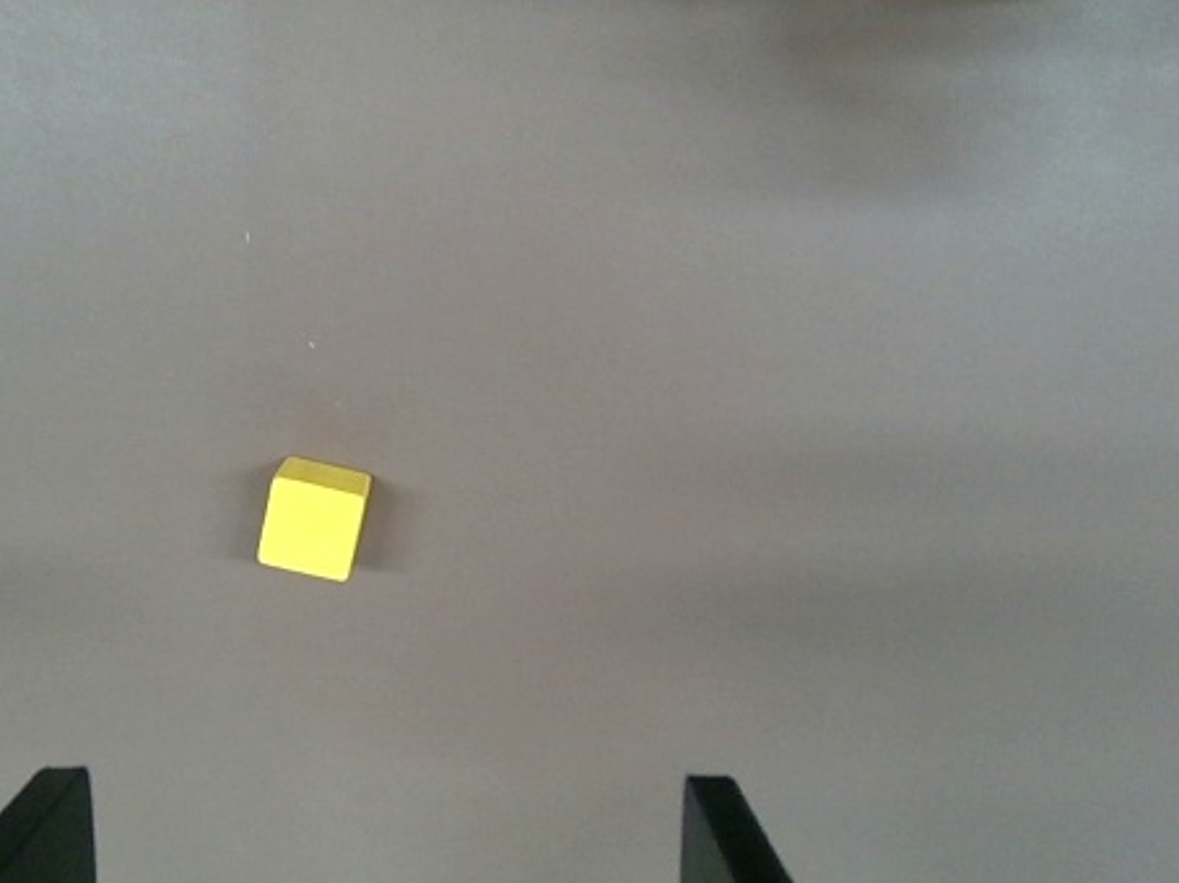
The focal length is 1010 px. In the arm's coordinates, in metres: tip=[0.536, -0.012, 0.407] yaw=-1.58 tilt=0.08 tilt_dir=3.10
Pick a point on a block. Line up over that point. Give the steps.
Block: pixel (315, 502)
Spot straight below the gripper: (438, 399)
Gap right in the image: about -0.066 m
Gap up in the image: about -0.047 m
Image right, in the arm's axes = (cos(yaw), sin(yaw)) = (cos(-1.58), sin(-1.58)) = (-0.009, -1.000)
Image up, in the arm's axes = (-sin(yaw), cos(yaw)) = (1.000, -0.009)
Move = gap right * image right + gap up * image up = -0.066 * (-0.009, -1.000) + (-0.047) * (1.000, -0.009) = (-0.046, 0.066) m
Target = tip + move = (0.536, -0.012) + (-0.046, 0.066) = (0.490, 0.054) m
Length of the move = sqrt((-0.046)^2 + 0.066^2) = 0.080 m
Lined up already (within 0.02 m)? 0.080 >= 0.02, so no
